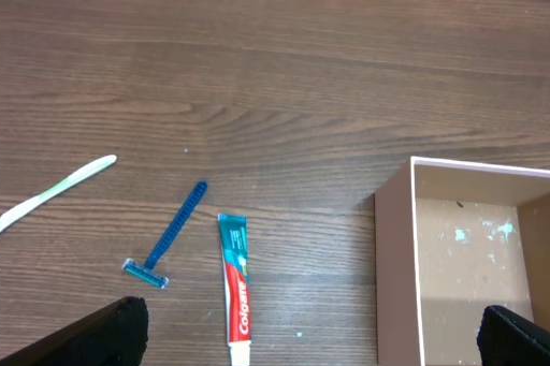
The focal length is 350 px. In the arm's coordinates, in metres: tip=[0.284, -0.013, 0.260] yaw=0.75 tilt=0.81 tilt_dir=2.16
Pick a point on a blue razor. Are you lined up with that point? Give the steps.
Blue razor: at (142, 272)
Spot straight below the gripper: (266, 318)
Offset right in the image ≈ -0.122 m
Offset up in the image ≈ 0.041 m
Image right, in the arm's axes = (cos(yaw), sin(yaw)) = (cos(0.75), sin(0.75)) = (0.732, 0.682)
Image up, in the arm's axes = (-sin(yaw), cos(yaw)) = (-0.682, 0.732)
Move = offset right × image right + offset up × image up = -0.122 × (0.732, 0.682) + 0.041 × (-0.682, 0.732) = (-0.117, -0.053) m
Target = tip + move = (0.284, -0.013) + (-0.117, -0.053) = (0.167, -0.066) m
Distance to move = √((-0.117)² + (-0.053)²) = 0.128 m
Lined up (within 0.02 m)? 0.128 ≥ 0.02, so no
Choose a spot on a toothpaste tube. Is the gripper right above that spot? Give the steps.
Toothpaste tube: at (232, 223)
Spot straight below the gripper: (266, 318)
Offset right in the image ≈ -0.039 m
Offset up in the image ≈ 0.091 m
Image right, in the arm's axes = (cos(yaw), sin(yaw)) = (cos(0.75), sin(0.75)) = (0.732, 0.682)
Image up, in the arm's axes = (-sin(yaw), cos(yaw)) = (-0.682, 0.732)
Move = offset right × image right + offset up × image up = -0.039 × (0.732, 0.682) + 0.091 × (-0.682, 0.732) = (-0.091, 0.040) m
Target = tip + move = (0.284, -0.013) + (-0.091, 0.040) = (0.193, 0.027) m
Distance to move = √((-0.091)² + 0.040²) = 0.099 m
Lined up (within 0.02 m)? 0.099 ≥ 0.02, so no
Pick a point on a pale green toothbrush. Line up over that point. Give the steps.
Pale green toothbrush: at (97, 165)
Spot straight below the gripper: (266, 318)
Offset right in the image ≈ -0.184 m
Offset up in the image ≈ 0.150 m
Image right, in the arm's axes = (cos(yaw), sin(yaw)) = (cos(0.75), sin(0.75)) = (0.732, 0.682)
Image up, in the arm's axes = (-sin(yaw), cos(yaw)) = (-0.682, 0.732)
Move = offset right × image right + offset up × image up = -0.184 × (0.732, 0.682) + 0.150 × (-0.682, 0.732) = (-0.237, -0.016) m
Target = tip + move = (0.284, -0.013) + (-0.237, -0.016) = (0.047, -0.029) m
Distance to move = √((-0.237)² + (-0.016)²) = 0.238 m
Already lined up (within 0.02 m)? 0.238 ≥ 0.02, so no
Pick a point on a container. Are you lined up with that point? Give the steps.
Container: at (490, 236)
Spot straight below the gripper: (266, 318)
Offset right in the image ≈ 0.258 m
Offset up in the image ≈ 0.092 m
Image right, in the arm's axes = (cos(yaw), sin(yaw)) = (cos(0.75), sin(0.75)) = (0.732, 0.682)
Image up, in the arm's axes = (-sin(yaw), cos(yaw)) = (-0.682, 0.732)
Move = offset right × image right + offset up × image up = 0.258 × (0.732, 0.682) + 0.092 × (-0.682, 0.732) = (0.126, 0.243) m
Target = tip + move = (0.284, -0.013) + (0.126, 0.243) = (0.410, 0.230) m
Distance to move = √(0.126² + 0.243²) = 0.274 m
Lined up (within 0.02 m)? 0.274 ≥ 0.02, so no
